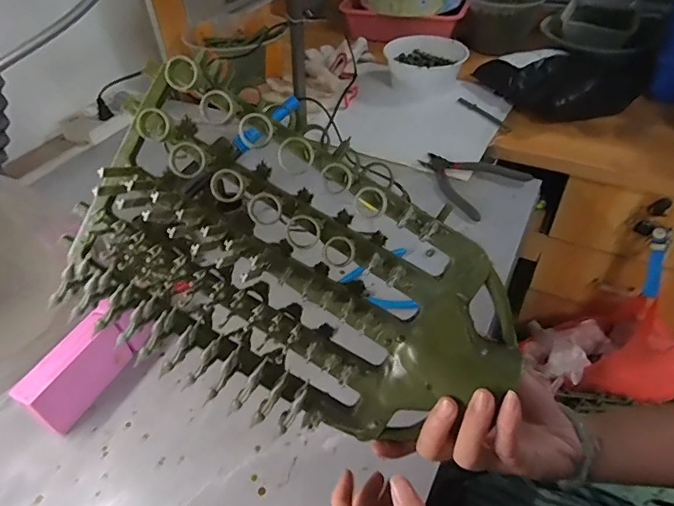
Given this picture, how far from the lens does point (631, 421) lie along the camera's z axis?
1.233ft

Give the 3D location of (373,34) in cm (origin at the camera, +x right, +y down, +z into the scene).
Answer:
(9.2, -55.3, 118.7)

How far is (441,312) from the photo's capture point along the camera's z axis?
1.109 ft

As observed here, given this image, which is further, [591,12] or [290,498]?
[591,12]

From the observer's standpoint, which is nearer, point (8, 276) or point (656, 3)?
point (8, 276)

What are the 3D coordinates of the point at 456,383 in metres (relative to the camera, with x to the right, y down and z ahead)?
(0.083, 0.091, 0.329)

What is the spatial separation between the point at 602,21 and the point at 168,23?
988 millimetres

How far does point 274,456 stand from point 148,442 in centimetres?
13.1

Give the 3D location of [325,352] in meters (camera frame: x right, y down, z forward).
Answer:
(-0.009, 0.075, 0.354)

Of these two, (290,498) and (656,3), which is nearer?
(290,498)

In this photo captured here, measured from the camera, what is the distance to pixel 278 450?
1.515 feet

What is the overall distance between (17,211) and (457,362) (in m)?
0.527

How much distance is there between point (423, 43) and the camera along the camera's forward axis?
988 millimetres

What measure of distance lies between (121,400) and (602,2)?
1.266 metres

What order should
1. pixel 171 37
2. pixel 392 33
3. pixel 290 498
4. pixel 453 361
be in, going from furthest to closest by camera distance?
pixel 392 33
pixel 171 37
pixel 290 498
pixel 453 361

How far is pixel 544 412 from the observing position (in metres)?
0.379

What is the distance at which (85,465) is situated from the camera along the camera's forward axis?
0.462 m

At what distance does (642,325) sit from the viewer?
84.3 cm

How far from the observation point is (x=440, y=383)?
13.11 inches

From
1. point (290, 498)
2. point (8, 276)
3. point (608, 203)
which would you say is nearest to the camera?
point (290, 498)

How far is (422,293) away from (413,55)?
2.718 feet

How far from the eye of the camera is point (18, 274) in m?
0.606

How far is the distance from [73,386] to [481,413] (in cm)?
40.7
